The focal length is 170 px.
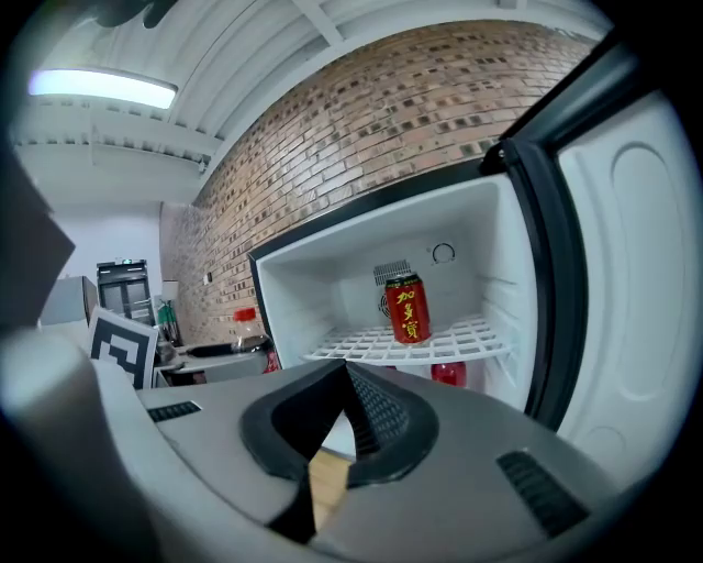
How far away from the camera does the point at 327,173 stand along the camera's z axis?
66.5 cm

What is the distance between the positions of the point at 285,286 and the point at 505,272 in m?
0.358

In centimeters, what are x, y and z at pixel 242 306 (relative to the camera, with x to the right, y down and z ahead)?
(-81.1, 20.8, 109.5)

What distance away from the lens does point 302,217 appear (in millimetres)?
752

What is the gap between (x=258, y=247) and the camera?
0.900ft

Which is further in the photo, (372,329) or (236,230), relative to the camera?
(236,230)

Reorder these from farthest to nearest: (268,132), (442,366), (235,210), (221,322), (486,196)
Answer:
(221,322), (235,210), (268,132), (442,366), (486,196)

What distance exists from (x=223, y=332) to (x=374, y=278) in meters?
1.697

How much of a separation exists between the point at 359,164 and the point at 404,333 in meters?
0.654

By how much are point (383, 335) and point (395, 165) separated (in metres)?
0.587

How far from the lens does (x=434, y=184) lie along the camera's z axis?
144mm

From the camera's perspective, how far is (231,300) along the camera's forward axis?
46.01 inches

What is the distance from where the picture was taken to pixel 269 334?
0.289 meters

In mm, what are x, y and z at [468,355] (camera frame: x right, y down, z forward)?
(154, 102, 180)

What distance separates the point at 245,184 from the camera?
3.065ft

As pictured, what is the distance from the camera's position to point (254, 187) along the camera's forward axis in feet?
2.927

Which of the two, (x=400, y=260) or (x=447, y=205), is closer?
(x=447, y=205)
